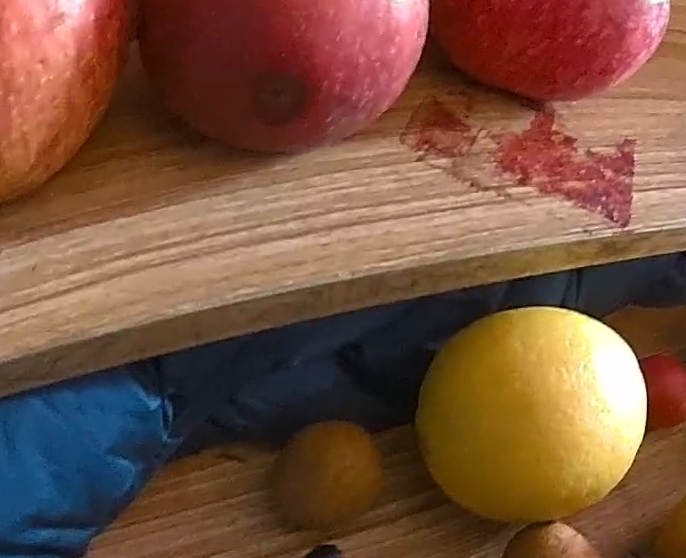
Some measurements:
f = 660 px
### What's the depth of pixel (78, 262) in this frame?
13.0 centimetres

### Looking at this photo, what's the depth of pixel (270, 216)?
14.2 centimetres

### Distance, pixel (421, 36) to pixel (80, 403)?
10.8 centimetres

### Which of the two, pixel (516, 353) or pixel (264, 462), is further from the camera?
Pixel (264, 462)

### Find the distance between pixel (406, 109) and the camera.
17.2 centimetres

